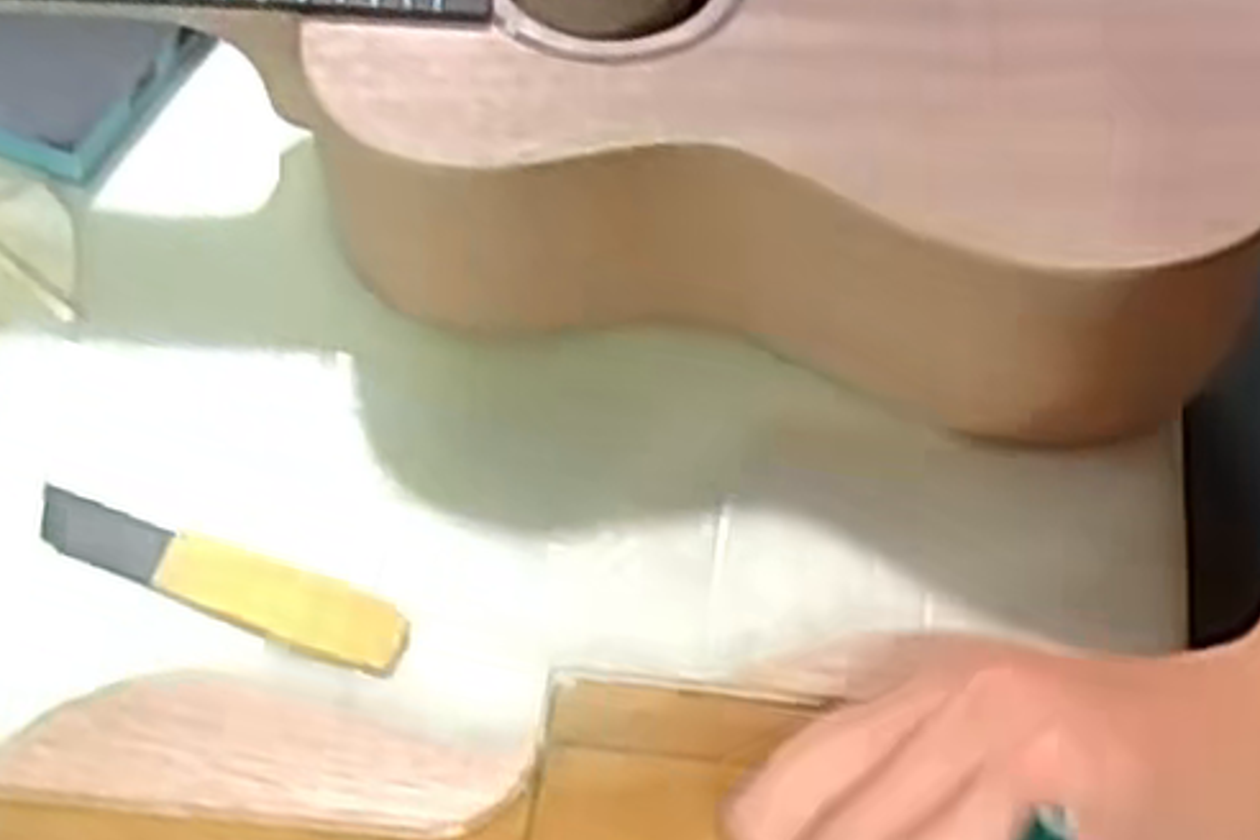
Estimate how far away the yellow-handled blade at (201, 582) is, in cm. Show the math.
Edges: (41, 525), (407, 646)
True span ≈ 9.7 cm
Span in the image = √((407 - 41)² + (646 - 525)²) = 385 px
Focal length ≈ 1830 px
Depth = focal length × true span / span in the image = 1830 × 9.7 / 385 = 46.1 cm
